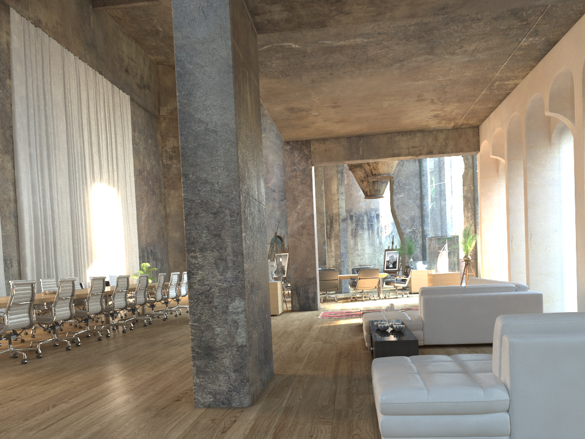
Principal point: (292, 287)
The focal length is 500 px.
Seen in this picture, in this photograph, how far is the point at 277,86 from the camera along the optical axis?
7.81 metres

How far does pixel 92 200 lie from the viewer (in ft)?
59.5

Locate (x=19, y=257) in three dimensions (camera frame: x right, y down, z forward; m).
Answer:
(-7.78, -0.85, 14.29)

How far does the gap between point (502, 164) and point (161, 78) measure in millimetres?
20258

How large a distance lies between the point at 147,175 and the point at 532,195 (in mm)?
19248

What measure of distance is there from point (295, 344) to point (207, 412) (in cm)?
309

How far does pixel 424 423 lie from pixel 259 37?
17.1 ft

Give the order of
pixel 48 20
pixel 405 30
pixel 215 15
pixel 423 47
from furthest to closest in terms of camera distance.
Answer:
pixel 48 20 → pixel 423 47 → pixel 405 30 → pixel 215 15

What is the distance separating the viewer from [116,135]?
20.2m

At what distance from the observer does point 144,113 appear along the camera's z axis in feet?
77.5

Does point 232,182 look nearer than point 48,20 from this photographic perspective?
Yes

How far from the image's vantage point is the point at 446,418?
2.70 m

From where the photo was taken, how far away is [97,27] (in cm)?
1943

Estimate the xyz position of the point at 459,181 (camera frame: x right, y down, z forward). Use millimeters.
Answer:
(12618, -8023, 38042)

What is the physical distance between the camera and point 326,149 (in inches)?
442

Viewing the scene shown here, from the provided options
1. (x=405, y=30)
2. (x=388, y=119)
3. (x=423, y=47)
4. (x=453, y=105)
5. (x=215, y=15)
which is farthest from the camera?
(x=388, y=119)

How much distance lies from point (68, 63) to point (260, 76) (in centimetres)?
1273

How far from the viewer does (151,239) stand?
23782 mm

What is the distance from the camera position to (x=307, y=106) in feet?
29.1

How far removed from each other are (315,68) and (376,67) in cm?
89

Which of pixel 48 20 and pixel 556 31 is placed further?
pixel 48 20

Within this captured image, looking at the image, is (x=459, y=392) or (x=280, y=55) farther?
(x=280, y=55)

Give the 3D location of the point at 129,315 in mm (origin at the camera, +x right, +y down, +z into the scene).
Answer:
(-4045, 704, 12450)
